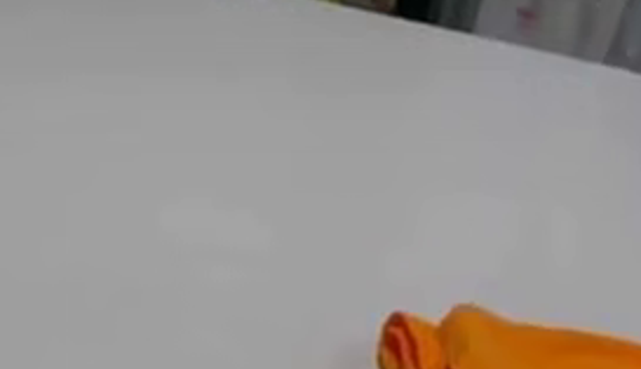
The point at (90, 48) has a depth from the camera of 46.6 centimetres.
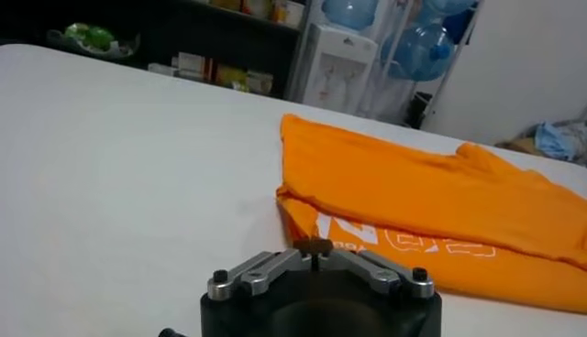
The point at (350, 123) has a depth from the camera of 55.6 centimetres.
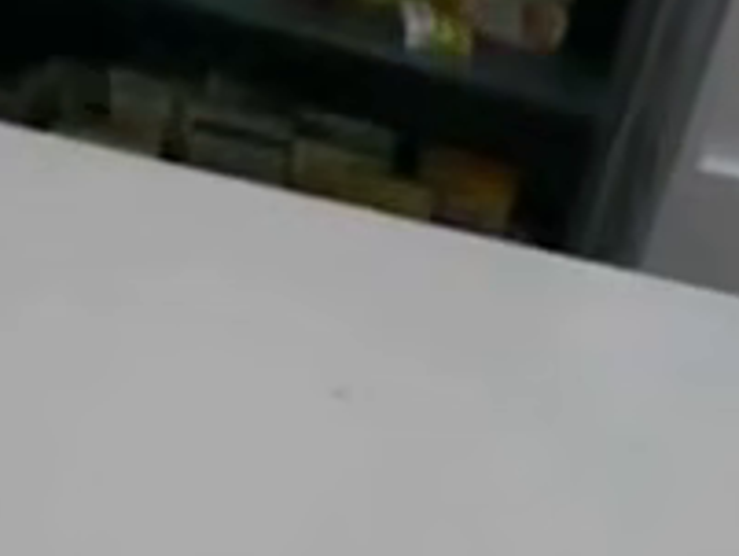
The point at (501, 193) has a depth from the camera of 180.9 centimetres.
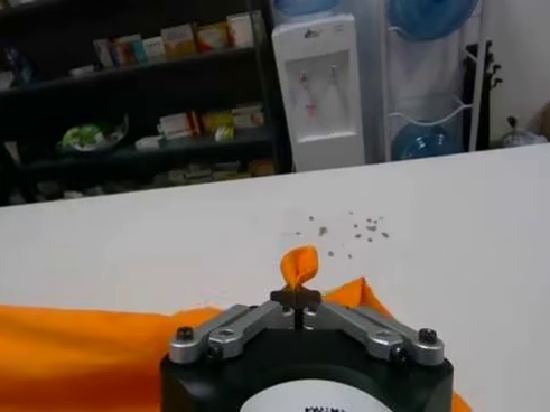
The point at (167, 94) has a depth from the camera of 188.5 centimetres.
